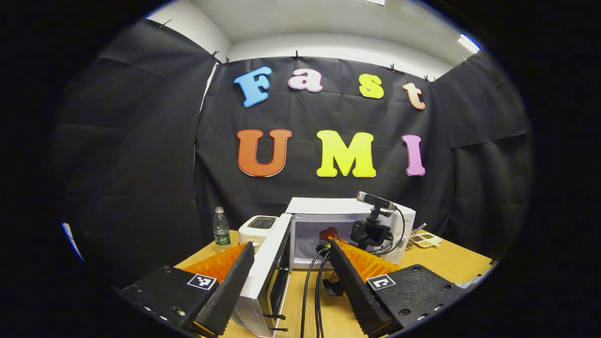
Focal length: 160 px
What depth does the camera see pixel (263, 267) at, in millimeters? Return JSON.
Answer: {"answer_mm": 150}
Camera-to-pixel (286, 86) range, in millimeters? Return JSON.
Answer: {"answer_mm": 893}
Relative to the camera, is the white toaster located at (259, 227) farther off than the swung-out white door located at (265, 272)? Return JSON.
Answer: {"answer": true}
